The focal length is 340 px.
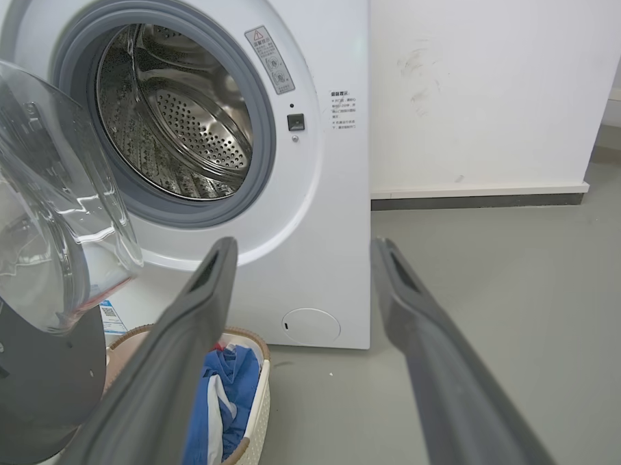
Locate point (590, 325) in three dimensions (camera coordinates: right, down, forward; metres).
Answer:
(0.591, 0.198, 0.719)

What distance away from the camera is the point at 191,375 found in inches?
2.92

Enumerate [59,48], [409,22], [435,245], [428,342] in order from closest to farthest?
[428,342] < [59,48] < [409,22] < [435,245]

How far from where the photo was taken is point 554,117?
961 millimetres

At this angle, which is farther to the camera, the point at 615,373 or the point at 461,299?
the point at 461,299

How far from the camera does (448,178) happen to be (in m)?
1.088

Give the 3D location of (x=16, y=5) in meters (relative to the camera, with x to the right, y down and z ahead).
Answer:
(-0.383, -0.297, 0.404)

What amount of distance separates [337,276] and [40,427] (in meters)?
0.432

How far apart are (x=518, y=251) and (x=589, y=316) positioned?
241mm

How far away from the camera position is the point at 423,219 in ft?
3.664

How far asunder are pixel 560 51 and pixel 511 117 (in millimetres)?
189

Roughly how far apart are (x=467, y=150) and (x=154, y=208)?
35.39 inches

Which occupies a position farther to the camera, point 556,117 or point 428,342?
point 556,117

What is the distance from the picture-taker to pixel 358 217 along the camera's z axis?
20.14 inches

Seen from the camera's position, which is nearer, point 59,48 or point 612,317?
point 59,48

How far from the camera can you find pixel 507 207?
1121mm

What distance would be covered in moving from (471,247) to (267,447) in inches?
29.09

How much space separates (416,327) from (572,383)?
0.751 metres

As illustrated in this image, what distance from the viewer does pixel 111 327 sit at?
2.448 feet

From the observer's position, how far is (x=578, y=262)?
34.69 inches

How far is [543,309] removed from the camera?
770 millimetres

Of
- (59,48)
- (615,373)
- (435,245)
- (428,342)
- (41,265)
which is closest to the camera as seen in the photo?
(428,342)

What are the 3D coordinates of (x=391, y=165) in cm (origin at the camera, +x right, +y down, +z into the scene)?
(25.7, -21.6, 108.4)
